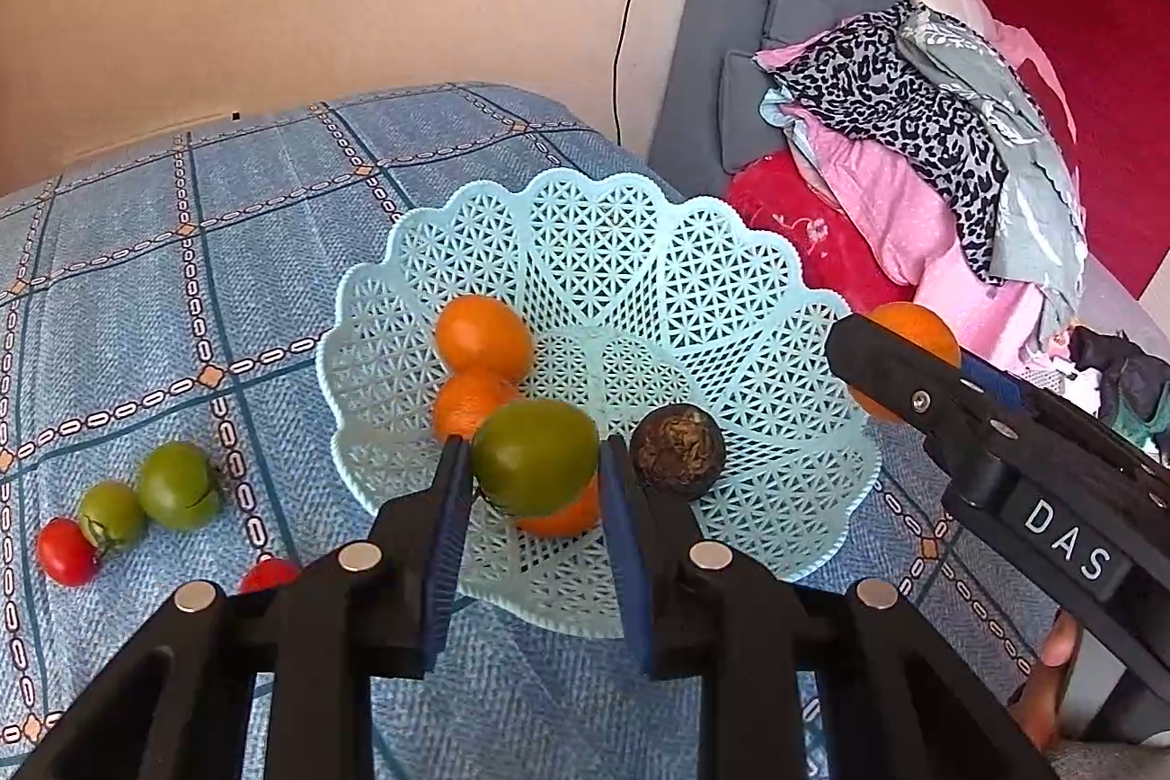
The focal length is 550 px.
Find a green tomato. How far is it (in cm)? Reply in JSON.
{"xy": [536, 456], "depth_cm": 11.7}
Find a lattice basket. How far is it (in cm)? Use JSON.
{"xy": [727, 266], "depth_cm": 26.4}
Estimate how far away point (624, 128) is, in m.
1.50
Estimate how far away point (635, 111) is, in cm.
148.4
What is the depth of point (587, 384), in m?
0.25
